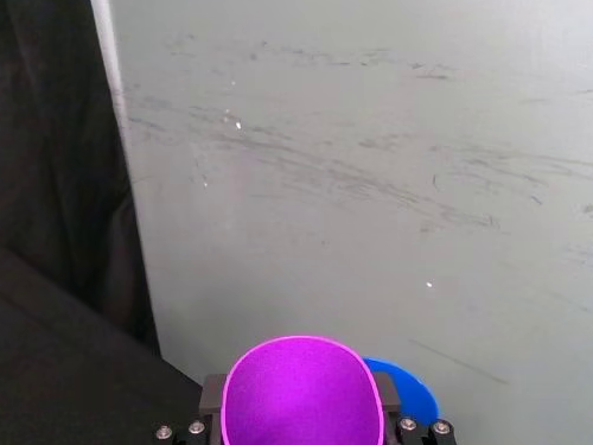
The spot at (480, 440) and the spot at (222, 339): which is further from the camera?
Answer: The spot at (222, 339).
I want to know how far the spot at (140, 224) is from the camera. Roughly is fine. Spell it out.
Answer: Nine hundred seventy-two millimetres.
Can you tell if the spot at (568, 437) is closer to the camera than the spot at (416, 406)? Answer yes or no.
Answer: No.
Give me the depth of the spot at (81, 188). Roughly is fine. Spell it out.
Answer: Eight hundred twenty-three millimetres.
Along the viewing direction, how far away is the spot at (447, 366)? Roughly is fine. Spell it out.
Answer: Five hundred eighty-seven millimetres.
